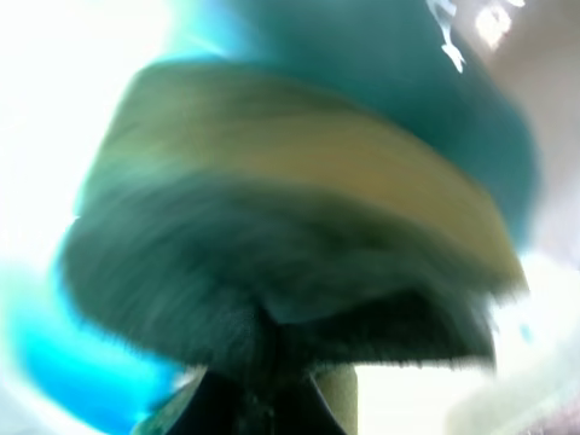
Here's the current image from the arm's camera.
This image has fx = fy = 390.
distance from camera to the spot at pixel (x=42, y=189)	7.1 centimetres
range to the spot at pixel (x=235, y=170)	7.3 centimetres
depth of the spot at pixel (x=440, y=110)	8.5 centimetres
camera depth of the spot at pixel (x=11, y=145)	6.5 centimetres
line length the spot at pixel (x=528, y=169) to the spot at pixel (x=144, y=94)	9.0 centimetres
